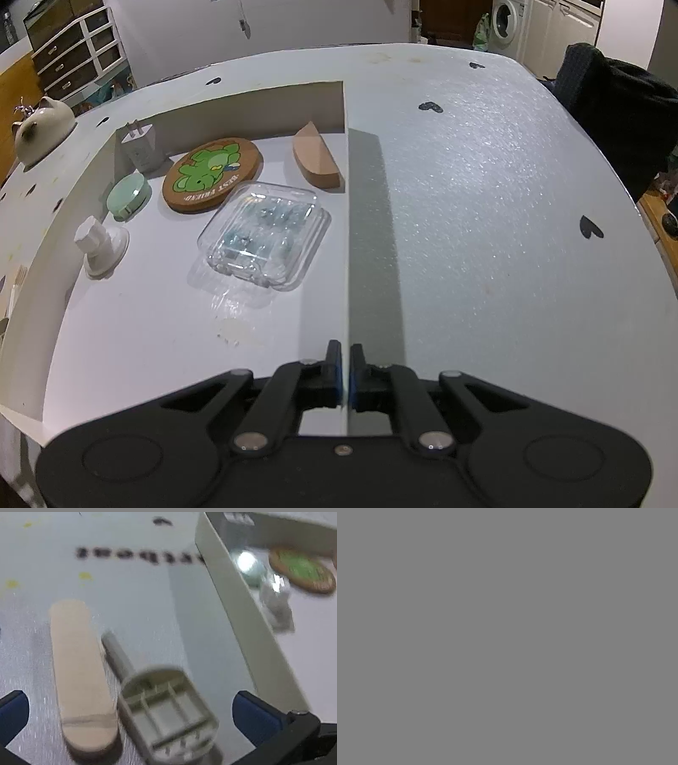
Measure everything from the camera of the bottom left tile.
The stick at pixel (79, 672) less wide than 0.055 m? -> Yes
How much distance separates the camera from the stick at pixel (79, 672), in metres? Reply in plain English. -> The distance between the lens and the stick at pixel (79, 672) is 0.203 m.
